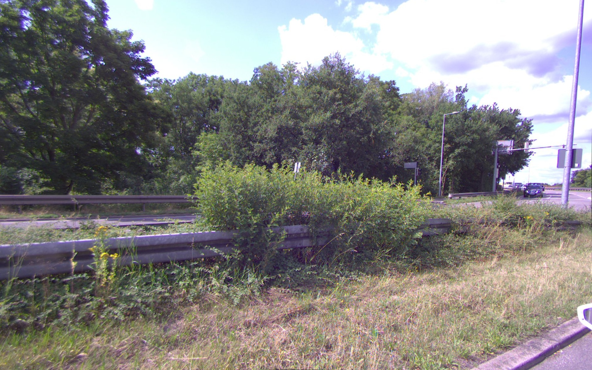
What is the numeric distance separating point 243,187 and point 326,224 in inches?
50.7

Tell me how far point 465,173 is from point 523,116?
1439 centimetres

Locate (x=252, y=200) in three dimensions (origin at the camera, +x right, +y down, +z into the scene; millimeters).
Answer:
(-560, 156, 3716)

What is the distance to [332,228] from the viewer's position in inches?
170

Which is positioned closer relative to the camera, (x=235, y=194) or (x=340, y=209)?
(x=235, y=194)

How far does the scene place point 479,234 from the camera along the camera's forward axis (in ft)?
20.3

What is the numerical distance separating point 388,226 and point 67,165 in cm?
1499

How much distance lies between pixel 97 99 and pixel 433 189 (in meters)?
32.1

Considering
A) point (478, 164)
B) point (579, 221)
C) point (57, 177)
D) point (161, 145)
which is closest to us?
point (579, 221)

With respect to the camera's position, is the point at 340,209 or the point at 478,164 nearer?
the point at 340,209

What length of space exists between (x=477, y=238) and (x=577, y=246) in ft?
10.7

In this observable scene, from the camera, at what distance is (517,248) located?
5957 mm

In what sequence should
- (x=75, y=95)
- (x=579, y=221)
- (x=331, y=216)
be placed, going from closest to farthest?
1. (x=331, y=216)
2. (x=579, y=221)
3. (x=75, y=95)

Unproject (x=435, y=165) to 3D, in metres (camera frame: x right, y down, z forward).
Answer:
(18.00, -2.77, 39.73)

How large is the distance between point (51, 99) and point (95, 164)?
155 inches

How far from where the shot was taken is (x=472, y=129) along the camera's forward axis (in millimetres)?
33442

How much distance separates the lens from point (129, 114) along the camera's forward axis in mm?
13344

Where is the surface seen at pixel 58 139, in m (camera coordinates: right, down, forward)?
(-10.67, -2.03, 13.52)

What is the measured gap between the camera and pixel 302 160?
20697 millimetres

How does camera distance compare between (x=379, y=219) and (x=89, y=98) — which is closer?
(x=379, y=219)

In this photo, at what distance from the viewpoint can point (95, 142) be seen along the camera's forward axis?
47.3ft

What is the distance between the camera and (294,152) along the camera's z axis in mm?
21480

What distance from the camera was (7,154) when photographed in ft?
47.4
